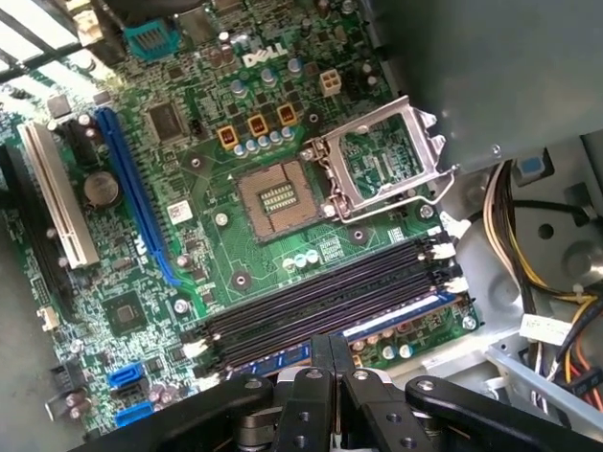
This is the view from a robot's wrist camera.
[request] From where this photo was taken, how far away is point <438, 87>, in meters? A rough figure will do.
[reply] Roughly 0.19 m from the viewpoint.
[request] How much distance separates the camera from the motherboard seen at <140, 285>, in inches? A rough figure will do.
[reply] 9 in.
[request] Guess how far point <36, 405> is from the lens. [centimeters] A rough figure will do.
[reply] Looks like 20 cm.
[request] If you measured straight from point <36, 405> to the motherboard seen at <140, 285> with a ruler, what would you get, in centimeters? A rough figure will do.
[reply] Around 8 cm, point to point.
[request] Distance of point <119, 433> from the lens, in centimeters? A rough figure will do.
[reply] 8 cm from the camera.
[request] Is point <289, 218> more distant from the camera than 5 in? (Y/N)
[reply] Y
